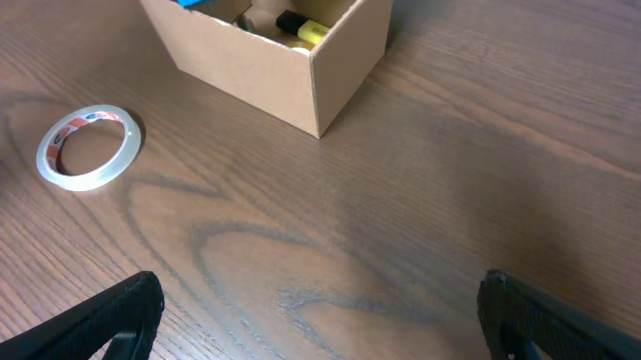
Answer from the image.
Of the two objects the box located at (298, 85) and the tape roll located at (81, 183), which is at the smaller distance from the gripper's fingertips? The box.
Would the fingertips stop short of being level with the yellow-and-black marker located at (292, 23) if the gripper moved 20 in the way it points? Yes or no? No.
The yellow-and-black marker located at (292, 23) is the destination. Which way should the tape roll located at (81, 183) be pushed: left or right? Right.
